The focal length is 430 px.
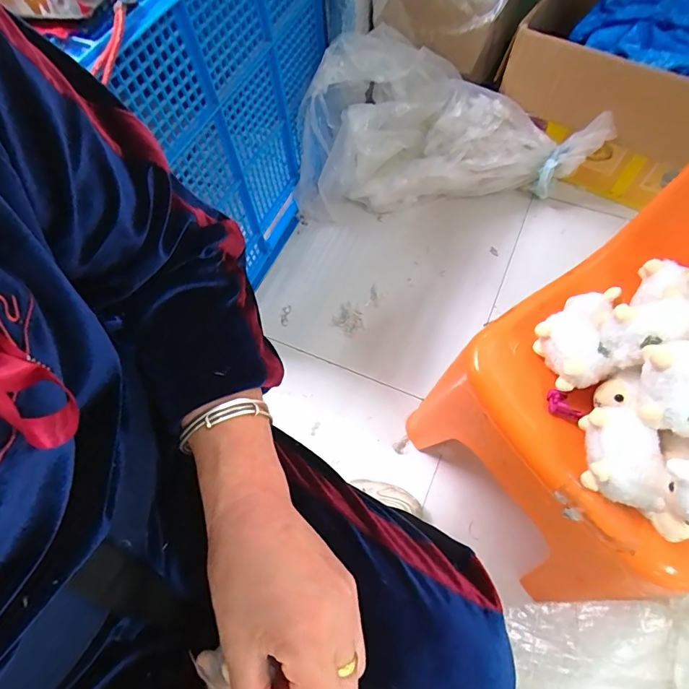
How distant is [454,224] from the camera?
100.2 cm

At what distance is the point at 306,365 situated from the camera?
2.847 ft

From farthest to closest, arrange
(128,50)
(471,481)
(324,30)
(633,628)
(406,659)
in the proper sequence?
(324,30)
(471,481)
(128,50)
(633,628)
(406,659)

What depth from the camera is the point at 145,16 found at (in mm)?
500

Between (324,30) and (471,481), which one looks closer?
(471,481)

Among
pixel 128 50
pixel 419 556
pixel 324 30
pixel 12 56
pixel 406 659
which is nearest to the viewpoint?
pixel 12 56

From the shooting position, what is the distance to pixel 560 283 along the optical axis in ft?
1.821

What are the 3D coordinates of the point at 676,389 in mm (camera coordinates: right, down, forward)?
(293, 40, 377)

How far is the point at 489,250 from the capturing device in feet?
3.154

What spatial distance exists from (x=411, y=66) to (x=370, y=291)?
479 millimetres

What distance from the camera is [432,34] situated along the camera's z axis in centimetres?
92.8

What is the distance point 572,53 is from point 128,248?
3.130ft

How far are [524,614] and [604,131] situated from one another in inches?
34.95

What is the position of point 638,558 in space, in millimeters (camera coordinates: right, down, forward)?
(277, 202, 404)

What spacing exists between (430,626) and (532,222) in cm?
92.9

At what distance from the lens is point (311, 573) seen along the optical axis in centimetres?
23.7

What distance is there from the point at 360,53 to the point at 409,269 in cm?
42.4

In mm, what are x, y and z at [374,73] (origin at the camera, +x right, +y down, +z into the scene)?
(58, -529, 834)

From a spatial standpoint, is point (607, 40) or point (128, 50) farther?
point (607, 40)

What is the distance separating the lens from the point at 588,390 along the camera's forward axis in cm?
45.9

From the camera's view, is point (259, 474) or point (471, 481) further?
point (471, 481)

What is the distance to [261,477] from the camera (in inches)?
10.91

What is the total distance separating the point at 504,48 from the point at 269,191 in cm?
57.4
